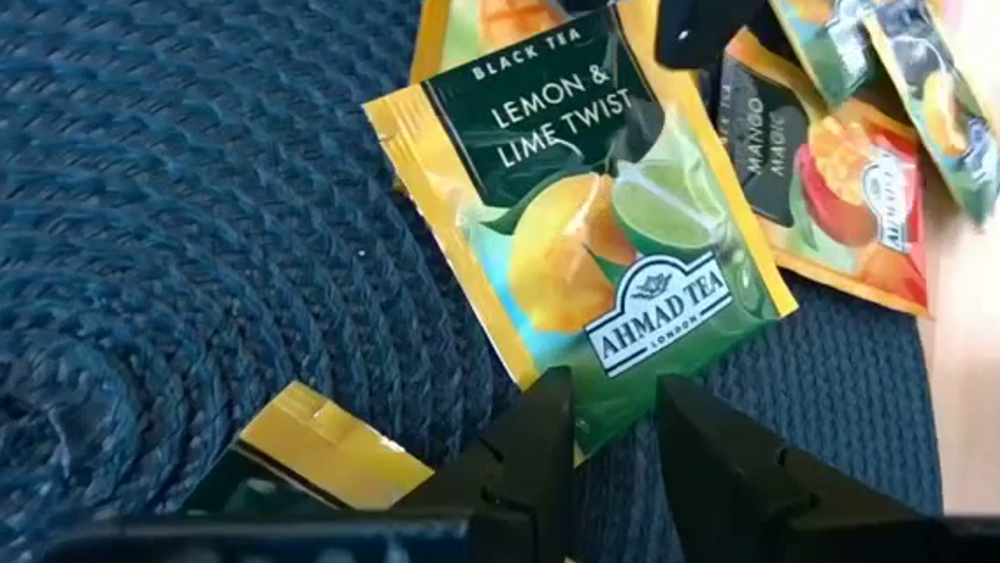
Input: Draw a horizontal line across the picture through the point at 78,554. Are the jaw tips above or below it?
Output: above
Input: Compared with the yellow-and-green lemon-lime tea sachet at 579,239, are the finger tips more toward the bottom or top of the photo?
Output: bottom
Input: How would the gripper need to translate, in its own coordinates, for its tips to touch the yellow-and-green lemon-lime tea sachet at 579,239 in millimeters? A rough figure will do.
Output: left 8, up 29 and forward 7
